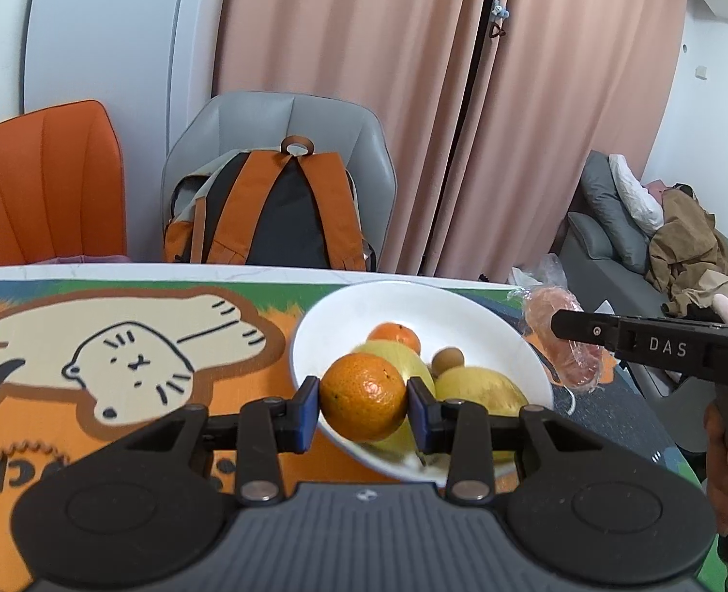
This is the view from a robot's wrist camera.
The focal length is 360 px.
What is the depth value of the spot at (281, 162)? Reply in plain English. The spot at (281, 162) has a depth from the camera of 0.629m.
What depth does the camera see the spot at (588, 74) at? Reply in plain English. The spot at (588, 74) has a depth from the camera of 1.275m.
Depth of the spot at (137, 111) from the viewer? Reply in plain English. Along the camera's viewing axis, the spot at (137, 111) is 0.692m out.
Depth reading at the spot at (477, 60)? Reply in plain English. In camera coordinates, the spot at (477, 60) has a depth of 1.209m.
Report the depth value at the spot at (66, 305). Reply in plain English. From the lens, the spot at (66, 305) is about 0.276m away.
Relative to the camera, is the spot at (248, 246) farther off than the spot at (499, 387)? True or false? true
